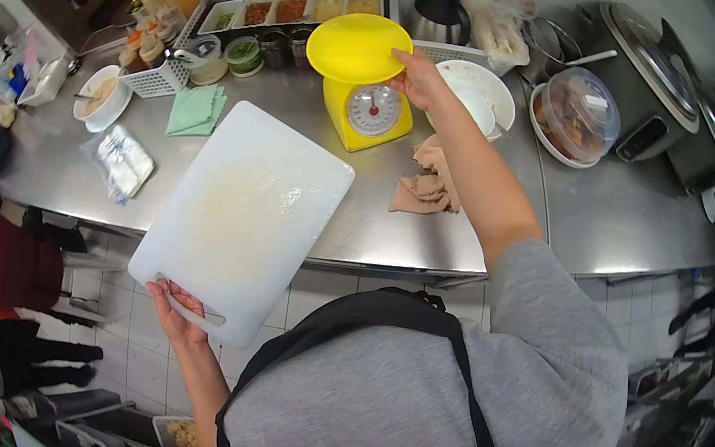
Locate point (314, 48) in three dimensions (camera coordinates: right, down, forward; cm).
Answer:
(-6.0, -27.1, 40.3)

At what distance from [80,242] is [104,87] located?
4.674ft

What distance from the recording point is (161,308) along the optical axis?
33.2cm

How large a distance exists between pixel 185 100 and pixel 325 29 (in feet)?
1.273

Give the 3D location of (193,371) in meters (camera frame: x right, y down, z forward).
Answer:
(-0.220, 0.213, 0.334)

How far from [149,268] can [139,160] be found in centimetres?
32.7

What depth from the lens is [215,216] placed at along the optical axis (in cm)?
37.8

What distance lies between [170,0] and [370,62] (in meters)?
0.568

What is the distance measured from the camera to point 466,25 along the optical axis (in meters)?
0.461

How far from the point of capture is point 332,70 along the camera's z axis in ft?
1.329

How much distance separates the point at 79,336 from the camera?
1141 millimetres

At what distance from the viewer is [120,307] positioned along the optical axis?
1.227 m

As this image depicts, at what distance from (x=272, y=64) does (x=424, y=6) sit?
14.57 inches

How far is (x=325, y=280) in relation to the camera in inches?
51.67

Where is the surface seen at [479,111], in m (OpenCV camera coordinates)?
(0.233, -0.201, 0.499)

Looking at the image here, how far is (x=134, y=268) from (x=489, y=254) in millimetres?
471

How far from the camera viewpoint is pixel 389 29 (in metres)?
0.400

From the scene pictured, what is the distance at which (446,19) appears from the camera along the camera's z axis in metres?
0.497
